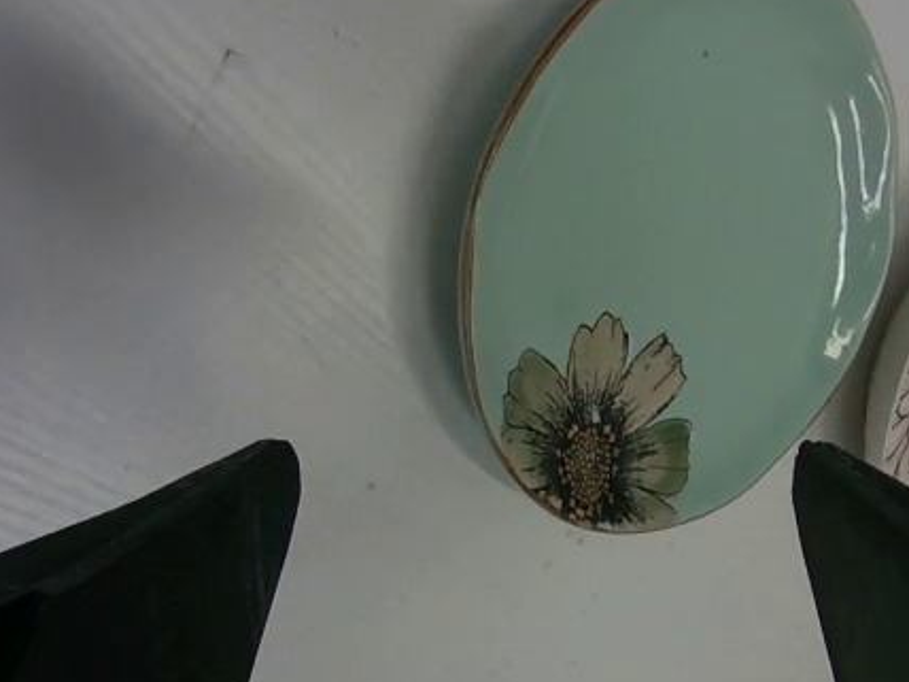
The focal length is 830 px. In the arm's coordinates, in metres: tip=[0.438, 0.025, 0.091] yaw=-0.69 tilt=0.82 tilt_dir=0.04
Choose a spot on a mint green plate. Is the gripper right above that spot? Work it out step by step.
Mint green plate: at (680, 228)
Going straight down, the gripper lands at: (331, 327)
Offset right in the image ~ 0.119 m
Offset up in the image ~ 0.011 m
Image right, in the arm's axes = (cos(yaw), sin(yaw)) = (cos(-0.69), sin(-0.69)) = (0.771, -0.637)
Image up, in the arm's axes = (-sin(yaw), cos(yaw)) = (0.637, 0.771)
Move = offset right * image right + offset up * image up = 0.119 * (0.771, -0.637) + 0.011 * (0.637, 0.771) = (0.099, -0.067) m
Target = tip + move = (0.438, 0.025) + (0.099, -0.067) = (0.537, -0.042) m
Length of the move = sqrt(0.099**2 + (-0.067)**2) = 0.120 m
Lined up (within 0.02 m)? 0.120 >= 0.02, so no
